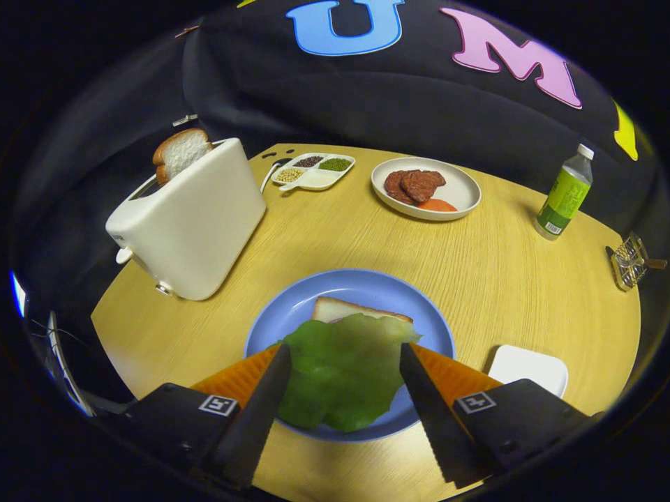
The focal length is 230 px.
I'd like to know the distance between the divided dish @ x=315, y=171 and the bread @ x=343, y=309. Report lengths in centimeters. 34.2cm
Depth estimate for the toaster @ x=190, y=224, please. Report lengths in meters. 0.216m
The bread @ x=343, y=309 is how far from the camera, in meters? 0.213m
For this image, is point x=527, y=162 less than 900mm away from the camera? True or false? true
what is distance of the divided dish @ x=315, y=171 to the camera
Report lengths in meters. 0.440m
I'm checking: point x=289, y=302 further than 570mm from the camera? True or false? false
